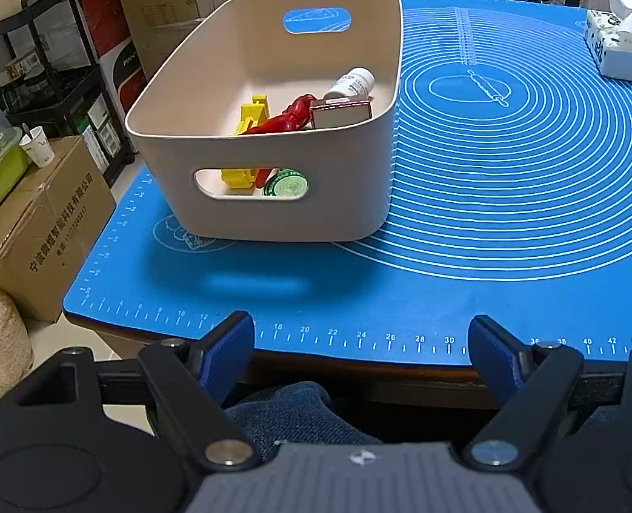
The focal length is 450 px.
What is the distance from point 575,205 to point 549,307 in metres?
0.11

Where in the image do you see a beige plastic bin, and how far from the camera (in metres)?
(266, 206), 0.315 metres

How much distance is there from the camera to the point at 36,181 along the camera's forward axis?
2.857 ft

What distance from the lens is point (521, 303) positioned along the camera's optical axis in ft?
0.96

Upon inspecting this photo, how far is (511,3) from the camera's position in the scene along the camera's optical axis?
0.64 metres

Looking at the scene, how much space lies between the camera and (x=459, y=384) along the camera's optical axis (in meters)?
0.28

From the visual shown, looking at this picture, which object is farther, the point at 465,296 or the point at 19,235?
the point at 19,235

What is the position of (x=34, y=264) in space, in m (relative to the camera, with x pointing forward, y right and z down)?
(0.835, -0.607, 0.033)

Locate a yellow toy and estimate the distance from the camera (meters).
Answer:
(252, 115), 0.418 meters

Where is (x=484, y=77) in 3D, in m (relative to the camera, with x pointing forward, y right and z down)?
(0.481, 0.198, -0.212)

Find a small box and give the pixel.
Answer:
[342,115]

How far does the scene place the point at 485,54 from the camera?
51.9 centimetres

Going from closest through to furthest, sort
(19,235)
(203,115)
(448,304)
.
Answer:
(448,304) < (203,115) < (19,235)

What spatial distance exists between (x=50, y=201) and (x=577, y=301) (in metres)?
0.99

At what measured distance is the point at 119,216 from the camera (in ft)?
1.35

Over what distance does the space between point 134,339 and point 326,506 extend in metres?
0.32

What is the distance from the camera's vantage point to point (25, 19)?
2.394 ft

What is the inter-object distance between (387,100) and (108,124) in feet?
3.15

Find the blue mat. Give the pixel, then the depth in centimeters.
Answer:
(545, 194), 35.2 centimeters

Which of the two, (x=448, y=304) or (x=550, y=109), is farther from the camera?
(x=550, y=109)

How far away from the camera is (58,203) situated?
0.90 meters

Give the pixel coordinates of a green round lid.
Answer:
[288,185]

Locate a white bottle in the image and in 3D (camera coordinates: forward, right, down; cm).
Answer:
(352, 83), at (43.2, 3.5, -17.5)
